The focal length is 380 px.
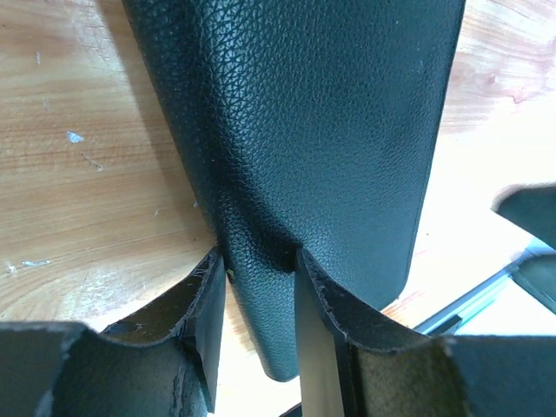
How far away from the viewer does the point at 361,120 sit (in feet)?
0.462

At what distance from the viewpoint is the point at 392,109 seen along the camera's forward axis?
0.149 meters

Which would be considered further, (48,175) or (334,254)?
(334,254)

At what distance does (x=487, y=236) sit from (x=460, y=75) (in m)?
0.269

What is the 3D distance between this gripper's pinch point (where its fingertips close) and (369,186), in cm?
5.7

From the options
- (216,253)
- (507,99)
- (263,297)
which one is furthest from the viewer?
(507,99)

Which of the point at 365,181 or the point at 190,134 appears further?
the point at 365,181

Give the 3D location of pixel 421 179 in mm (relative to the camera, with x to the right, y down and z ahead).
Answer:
(71, -14, 190)

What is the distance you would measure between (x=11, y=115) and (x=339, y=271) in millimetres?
143

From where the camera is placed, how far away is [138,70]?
98 millimetres

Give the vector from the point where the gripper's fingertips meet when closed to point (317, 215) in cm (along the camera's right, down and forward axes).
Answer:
(2.3, -1.6, 0.1)

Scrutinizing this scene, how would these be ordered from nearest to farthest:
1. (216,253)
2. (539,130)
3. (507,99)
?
(216,253) → (507,99) → (539,130)

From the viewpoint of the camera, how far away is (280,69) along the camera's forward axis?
108 mm

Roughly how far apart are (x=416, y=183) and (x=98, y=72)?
0.151 meters

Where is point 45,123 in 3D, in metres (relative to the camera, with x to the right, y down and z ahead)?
(-0.057, -0.021, 0.090)

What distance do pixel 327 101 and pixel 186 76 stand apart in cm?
5.0

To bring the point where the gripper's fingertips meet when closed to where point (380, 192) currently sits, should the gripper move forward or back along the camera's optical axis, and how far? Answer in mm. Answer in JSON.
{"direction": "forward", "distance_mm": 23}

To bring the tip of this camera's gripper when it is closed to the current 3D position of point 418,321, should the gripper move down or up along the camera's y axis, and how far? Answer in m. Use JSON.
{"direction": "down", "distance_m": 0.105}

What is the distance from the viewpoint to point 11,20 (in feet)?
0.251

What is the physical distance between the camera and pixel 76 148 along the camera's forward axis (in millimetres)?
98

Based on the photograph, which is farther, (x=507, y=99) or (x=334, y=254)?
(x=507, y=99)

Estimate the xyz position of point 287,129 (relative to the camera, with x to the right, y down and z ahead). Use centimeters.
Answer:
(0.3, -2.5, 12.0)

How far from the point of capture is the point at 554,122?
0.362m

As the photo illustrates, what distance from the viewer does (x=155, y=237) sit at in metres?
0.129

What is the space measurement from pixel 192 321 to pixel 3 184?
2.37 inches

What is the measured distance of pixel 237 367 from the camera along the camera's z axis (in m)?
0.211

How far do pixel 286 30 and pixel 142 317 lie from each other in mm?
82
